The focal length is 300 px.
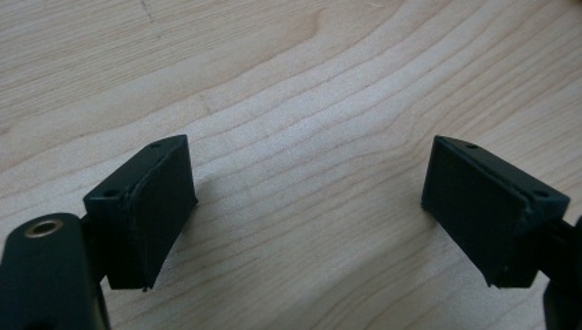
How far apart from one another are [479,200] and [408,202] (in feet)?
0.109

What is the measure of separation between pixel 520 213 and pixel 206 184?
8.9 centimetres

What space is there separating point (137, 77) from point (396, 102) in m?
0.107

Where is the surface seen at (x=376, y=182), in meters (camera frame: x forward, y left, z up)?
(0.107, -0.031, -0.006)

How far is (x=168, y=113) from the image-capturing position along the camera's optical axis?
4.59 inches

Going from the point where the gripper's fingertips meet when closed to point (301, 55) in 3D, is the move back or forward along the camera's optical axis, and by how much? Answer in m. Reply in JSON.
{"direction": "forward", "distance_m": 0.022}

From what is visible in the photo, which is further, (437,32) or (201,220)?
(437,32)

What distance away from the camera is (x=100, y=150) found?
11.0 centimetres

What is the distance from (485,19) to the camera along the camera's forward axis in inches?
5.60

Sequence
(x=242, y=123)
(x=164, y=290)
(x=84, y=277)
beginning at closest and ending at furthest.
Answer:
(x=84, y=277), (x=164, y=290), (x=242, y=123)

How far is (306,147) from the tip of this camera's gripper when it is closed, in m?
0.005

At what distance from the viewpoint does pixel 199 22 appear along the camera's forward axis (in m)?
0.137

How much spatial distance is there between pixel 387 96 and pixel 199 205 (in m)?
0.085

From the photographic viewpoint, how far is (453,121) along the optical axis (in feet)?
0.389

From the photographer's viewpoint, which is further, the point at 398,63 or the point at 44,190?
the point at 398,63

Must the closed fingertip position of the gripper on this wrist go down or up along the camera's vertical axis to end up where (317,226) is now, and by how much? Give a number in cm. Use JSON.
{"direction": "down", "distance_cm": 2.5}

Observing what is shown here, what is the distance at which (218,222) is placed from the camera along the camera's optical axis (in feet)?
0.329

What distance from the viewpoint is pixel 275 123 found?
0.381 feet

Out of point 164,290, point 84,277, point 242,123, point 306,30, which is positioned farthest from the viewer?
point 306,30

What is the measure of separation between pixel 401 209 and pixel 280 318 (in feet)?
0.175

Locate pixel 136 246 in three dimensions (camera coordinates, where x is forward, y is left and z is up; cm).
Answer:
(6.7, 3.5, -1.8)

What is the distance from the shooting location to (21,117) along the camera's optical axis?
11.4cm

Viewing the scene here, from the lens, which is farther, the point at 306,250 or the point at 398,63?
the point at 398,63

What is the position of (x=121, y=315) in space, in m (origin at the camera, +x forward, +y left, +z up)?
(0.088, 0.051, -0.045)

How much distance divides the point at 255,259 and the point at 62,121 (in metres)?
0.092

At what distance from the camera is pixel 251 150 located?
4.38 inches

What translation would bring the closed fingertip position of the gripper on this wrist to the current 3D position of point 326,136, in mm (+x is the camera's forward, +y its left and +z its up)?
(7, -9, 6)
